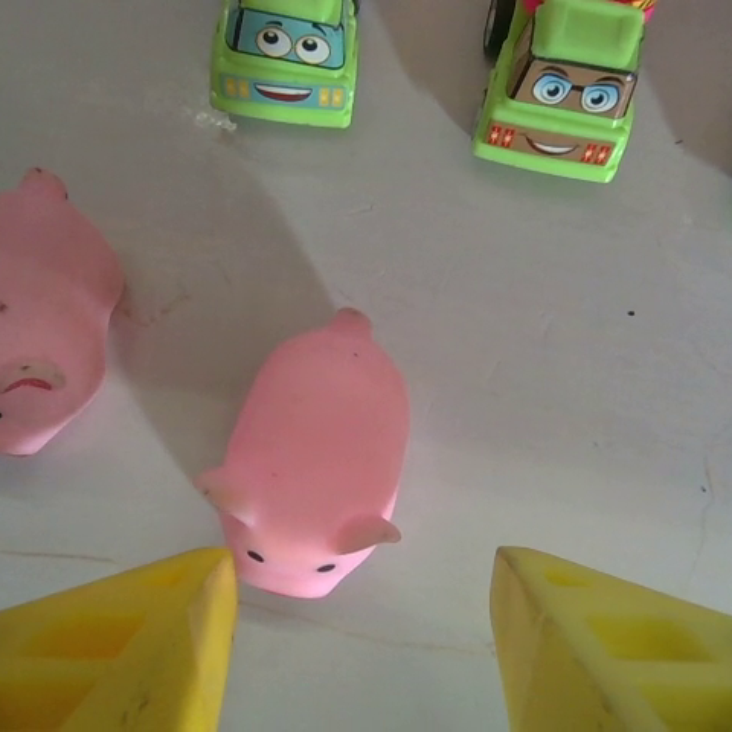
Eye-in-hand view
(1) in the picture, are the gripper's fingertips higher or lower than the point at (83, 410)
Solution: lower
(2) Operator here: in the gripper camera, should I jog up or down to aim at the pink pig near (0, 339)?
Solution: up
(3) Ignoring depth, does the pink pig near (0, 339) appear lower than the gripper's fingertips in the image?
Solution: no
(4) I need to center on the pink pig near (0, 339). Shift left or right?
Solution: left
